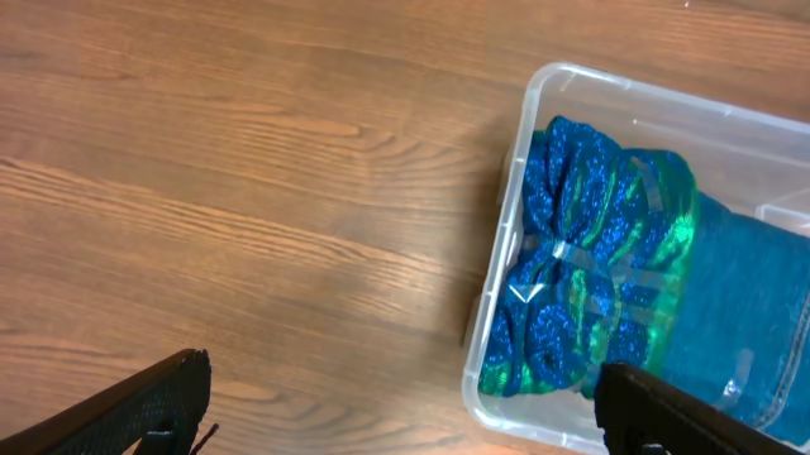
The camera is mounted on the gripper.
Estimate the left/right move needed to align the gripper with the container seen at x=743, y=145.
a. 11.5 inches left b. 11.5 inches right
b.
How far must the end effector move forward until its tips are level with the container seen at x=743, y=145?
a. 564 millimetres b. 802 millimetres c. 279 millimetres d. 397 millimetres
c.
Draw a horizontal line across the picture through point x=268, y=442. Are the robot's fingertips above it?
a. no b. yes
b.
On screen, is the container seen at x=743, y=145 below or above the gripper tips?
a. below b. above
b.
